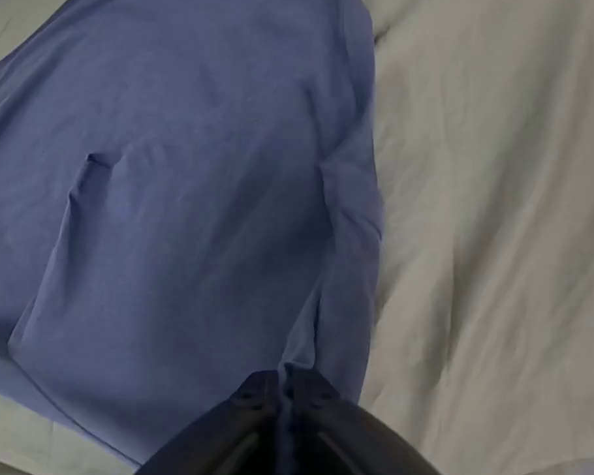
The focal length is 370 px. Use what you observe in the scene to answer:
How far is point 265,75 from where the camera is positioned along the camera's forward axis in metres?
0.211

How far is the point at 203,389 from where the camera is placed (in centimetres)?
16.2

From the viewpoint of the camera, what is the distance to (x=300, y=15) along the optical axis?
21.7 cm

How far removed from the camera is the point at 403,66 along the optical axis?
19.1 centimetres

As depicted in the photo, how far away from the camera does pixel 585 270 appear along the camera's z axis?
13.4cm

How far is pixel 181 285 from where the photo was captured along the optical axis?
7.26 inches

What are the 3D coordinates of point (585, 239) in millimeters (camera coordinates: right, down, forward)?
(132, 2, 137)

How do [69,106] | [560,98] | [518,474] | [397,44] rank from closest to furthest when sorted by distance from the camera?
[518,474] → [560,98] → [397,44] → [69,106]

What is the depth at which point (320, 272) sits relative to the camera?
161 mm

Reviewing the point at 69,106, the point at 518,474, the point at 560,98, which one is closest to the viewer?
the point at 518,474

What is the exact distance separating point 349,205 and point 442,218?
0.142 feet

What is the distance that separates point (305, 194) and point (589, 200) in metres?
0.139

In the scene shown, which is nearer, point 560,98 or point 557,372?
point 557,372

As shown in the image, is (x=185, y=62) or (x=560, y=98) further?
(x=185, y=62)

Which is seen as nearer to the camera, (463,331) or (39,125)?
(463,331)

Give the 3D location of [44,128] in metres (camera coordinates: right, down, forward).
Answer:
(-0.227, -0.097, 0.274)

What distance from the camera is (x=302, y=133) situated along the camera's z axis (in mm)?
189

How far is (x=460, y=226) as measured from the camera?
157 mm

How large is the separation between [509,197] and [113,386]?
221 mm

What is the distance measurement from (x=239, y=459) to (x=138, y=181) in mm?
184

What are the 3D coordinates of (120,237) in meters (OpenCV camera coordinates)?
(-0.105, 0.001, 0.204)

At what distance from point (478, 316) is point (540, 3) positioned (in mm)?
208
